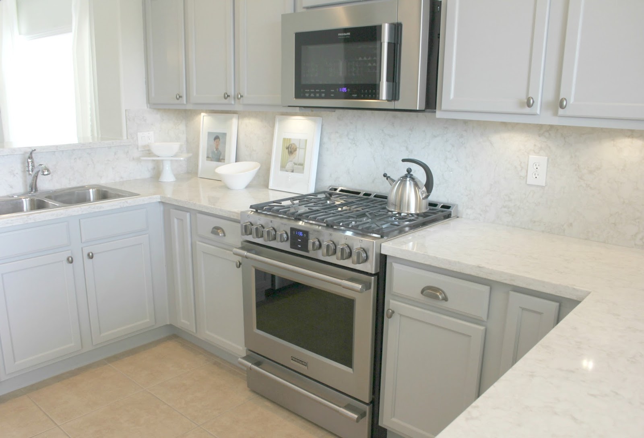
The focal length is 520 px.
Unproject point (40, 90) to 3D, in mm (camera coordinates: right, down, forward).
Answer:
(-2062, -940, 3814)

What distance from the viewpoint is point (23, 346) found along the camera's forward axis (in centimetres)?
268

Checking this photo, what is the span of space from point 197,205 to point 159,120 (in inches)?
46.3

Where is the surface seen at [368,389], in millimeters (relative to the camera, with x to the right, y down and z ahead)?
(197, 719, 2195)

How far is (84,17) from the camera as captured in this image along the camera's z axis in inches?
142

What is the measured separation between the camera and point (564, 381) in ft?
3.60

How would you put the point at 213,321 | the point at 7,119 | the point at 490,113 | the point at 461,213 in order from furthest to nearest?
the point at 7,119 > the point at 213,321 > the point at 461,213 > the point at 490,113

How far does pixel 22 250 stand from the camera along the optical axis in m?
2.60

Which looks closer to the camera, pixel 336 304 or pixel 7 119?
pixel 336 304

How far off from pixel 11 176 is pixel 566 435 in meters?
3.14

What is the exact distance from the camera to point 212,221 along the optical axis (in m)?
2.84

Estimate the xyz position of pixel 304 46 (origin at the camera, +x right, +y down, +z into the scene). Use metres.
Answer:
(-0.09, -0.84, 2.54)

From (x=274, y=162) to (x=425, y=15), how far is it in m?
1.37

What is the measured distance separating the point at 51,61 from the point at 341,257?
304 cm

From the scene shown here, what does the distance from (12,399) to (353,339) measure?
1847 mm

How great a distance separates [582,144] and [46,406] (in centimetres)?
281

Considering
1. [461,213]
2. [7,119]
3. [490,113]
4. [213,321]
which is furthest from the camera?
[7,119]

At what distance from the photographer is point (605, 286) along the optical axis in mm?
1667

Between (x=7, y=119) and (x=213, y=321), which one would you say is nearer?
(x=213, y=321)

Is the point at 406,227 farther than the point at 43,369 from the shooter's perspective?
No

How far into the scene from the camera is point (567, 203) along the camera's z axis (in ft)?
7.31

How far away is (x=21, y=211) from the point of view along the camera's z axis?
118 inches

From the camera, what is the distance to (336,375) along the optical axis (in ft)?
7.50
